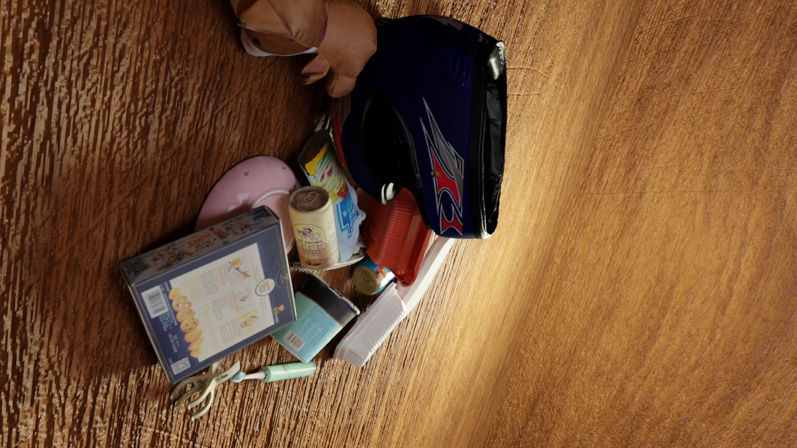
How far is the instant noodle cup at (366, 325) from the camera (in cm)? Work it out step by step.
Edge pixels: (395, 284), (334, 358)
Physical span ≈ 19.0 cm
Span in pixels = √((395 - 334)² + (358 - 284)²) = 96 px
Focal length ≈ 570 px
Distance = focal length · physical span / span in pixels = 570 · 19.0 / 96 = 112.8 cm
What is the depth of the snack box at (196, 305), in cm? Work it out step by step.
Edge pixels: (139, 317), (287, 252)
Physical span ≈ 19.9 cm
Span in pixels = √((287 - 139)² + (317 - 252)²) = 162 px
Distance = focal length · physical span / span in pixels = 570 · 19.9 / 162 = 70.0 cm
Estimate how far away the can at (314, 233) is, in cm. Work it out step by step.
Edge pixels: (307, 186), (319, 270)
Physical span ≈ 11.9 cm
Span in pixels = √((319 - 307)² + (270 - 186)²) = 85 px
Distance = focal length · physical span / span in pixels = 570 · 11.9 / 85 = 79.8 cm
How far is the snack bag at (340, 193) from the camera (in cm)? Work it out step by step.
Edge pixels: (310, 136), (356, 249)
Physical span ≈ 18.4 cm
Span in pixels = √((356 - 310)² + (249 - 136)²) = 122 px
Distance = focal length · physical span / span in pixels = 570 · 18.4 / 122 = 86.0 cm
